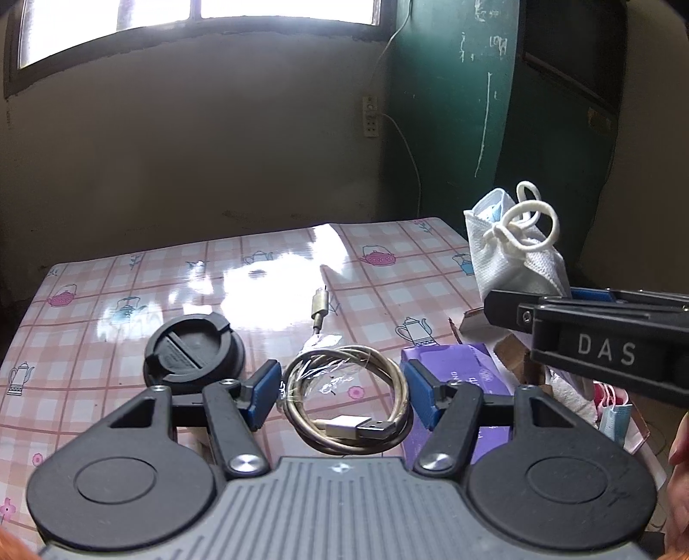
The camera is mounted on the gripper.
how far away is the green door at pixel (452, 107) from the surface at (210, 121)
[cm] A rough figure will do. Answer in a sentence.
=> The straight-line distance between the surface at (210, 121) and the green door at pixel (452, 107) is 77 cm.
Next, the distance between the counter at pixel (107, 275) and the surface at (467, 304). [cm] A rough figure will do. Answer in a sentence.
=> distance from the counter at pixel (107, 275) to the surface at (467, 304) is roughly 63 cm
Identify the one closer to the camera: the green door at pixel (452, 107) or the counter at pixel (107, 275). Answer in a sentence.
=> Of the two, the green door at pixel (452, 107) and the counter at pixel (107, 275), the one nearest the camera is the counter.
please estimate depth for the surface at (179, 80)
[cm] A rough figure will do. Tell me briefly.
=> The surface at (179, 80) is at a depth of 76 cm.
